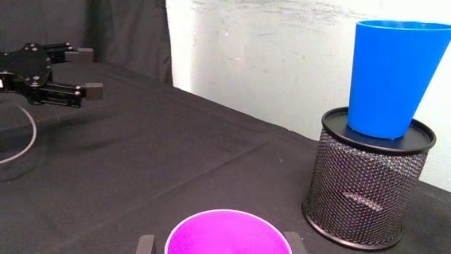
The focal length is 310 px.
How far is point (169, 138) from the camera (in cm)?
44.7
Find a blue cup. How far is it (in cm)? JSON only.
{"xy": [398, 55], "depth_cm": 20.9}
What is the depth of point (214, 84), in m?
0.989
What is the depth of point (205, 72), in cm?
100.1
